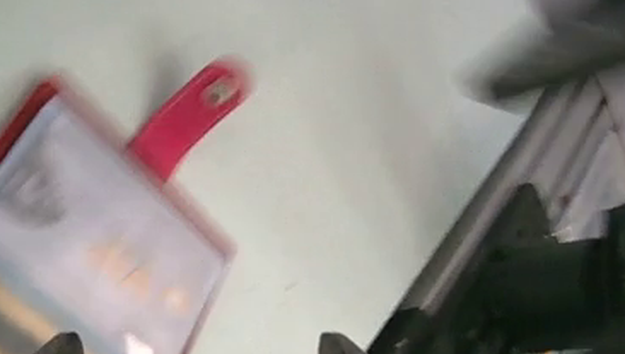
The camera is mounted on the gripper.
What's the camera's distance to point x=26, y=214? Answer in mm. Tell me briefly.
Answer:
Point x=26, y=214 sits about 229 mm away.
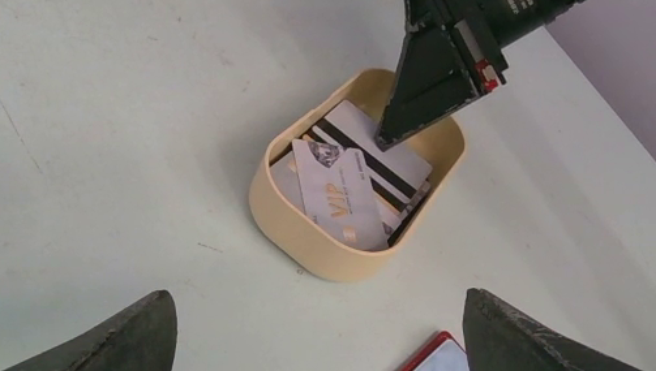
What's the camera's distance to point x=197, y=55? Answer in mm. Tell me briefly.
Answer:
Point x=197, y=55 sits about 434 mm away.
